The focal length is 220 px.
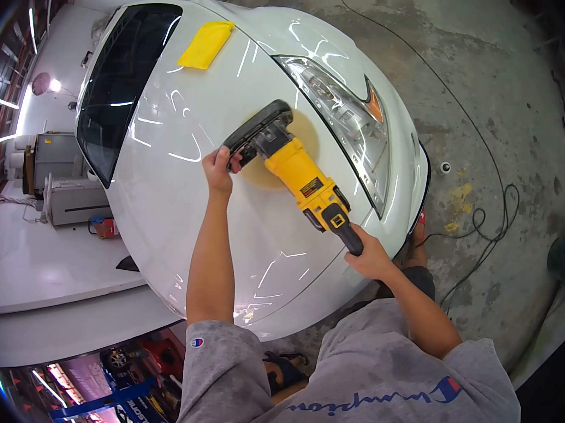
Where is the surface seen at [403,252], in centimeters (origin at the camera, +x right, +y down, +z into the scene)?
(64.7, 22.4, 102.2)

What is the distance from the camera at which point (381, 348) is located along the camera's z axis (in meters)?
0.319

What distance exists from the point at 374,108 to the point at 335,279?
0.583 m

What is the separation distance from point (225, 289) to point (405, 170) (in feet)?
2.129

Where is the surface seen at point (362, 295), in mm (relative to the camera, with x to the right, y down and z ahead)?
(490, 517, 1203)

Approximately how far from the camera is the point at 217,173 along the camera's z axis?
38.1 cm

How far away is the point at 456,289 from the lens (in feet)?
3.016

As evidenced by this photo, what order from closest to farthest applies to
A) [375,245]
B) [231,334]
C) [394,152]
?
[231,334], [375,245], [394,152]

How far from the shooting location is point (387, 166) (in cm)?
61.0

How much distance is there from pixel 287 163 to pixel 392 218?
1.466 ft

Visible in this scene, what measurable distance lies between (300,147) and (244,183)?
22.9 cm

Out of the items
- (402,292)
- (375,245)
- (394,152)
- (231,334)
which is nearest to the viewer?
(231,334)

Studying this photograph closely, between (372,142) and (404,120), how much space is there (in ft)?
0.560

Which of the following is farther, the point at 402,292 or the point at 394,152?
the point at 394,152

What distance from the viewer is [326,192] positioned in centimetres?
42.1

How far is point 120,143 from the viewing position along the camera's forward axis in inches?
39.97

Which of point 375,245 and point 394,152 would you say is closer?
point 375,245

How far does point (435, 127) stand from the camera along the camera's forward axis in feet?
3.269

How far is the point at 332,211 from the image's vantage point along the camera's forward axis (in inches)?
16.44

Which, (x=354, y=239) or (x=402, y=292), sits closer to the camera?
(x=402, y=292)

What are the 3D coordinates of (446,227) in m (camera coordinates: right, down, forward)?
(0.965, 0.097, 1.003)

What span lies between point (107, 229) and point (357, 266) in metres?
3.320

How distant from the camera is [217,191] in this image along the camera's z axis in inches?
15.94
